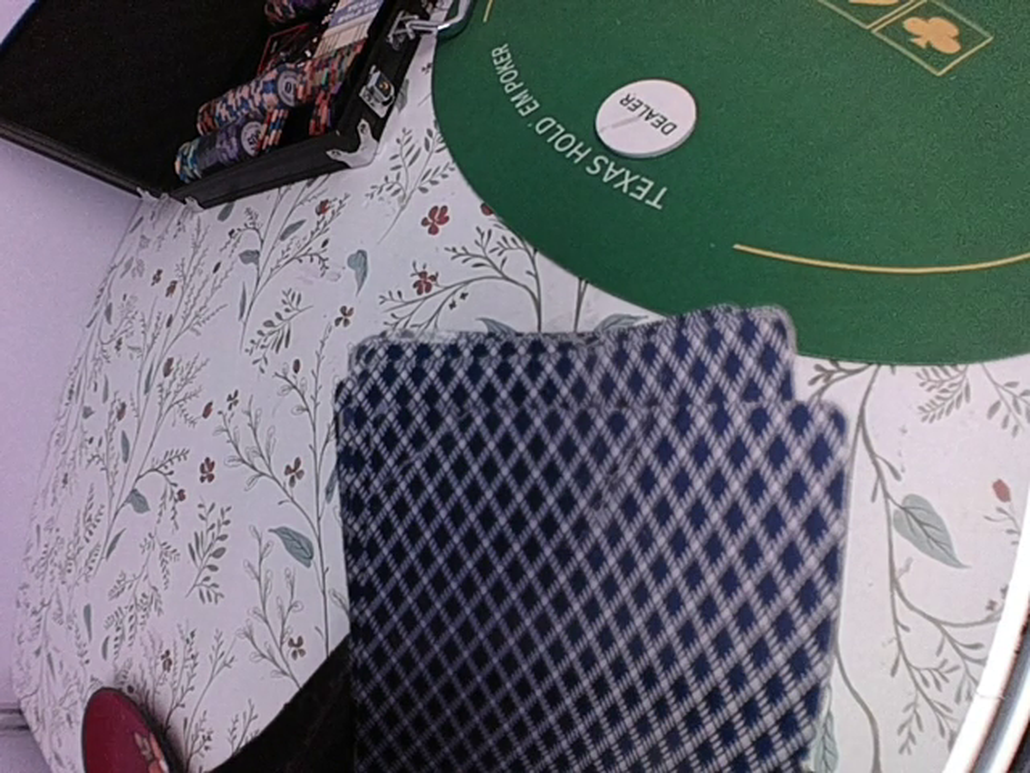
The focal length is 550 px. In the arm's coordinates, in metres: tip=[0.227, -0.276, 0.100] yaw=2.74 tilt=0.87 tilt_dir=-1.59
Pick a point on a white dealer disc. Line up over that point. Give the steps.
White dealer disc: pixel (649, 116)
Going straight down, the gripper lands at: (512, 657)
Gap right in the image ≈ 0.030 m
Gap up in the image ≈ 0.207 m
Image right, in the arm's axes = (cos(yaw), sin(yaw)) = (cos(2.74), sin(2.74)) = (-0.920, 0.391)
Image up, in the arm's axes = (-sin(yaw), cos(yaw)) = (-0.391, -0.920)
Move = gap right × image right + gap up × image up = 0.030 × (-0.920, 0.391) + 0.207 × (-0.391, -0.920) = (-0.109, -0.179) m
New position = tip + move = (0.227, -0.276) + (-0.109, -0.179) = (0.118, -0.455) m
Distance to move = √((-0.109)² + (-0.179)²) = 0.210 m
Lined up already (within 0.02 m)? 0.210 ≥ 0.02, so no
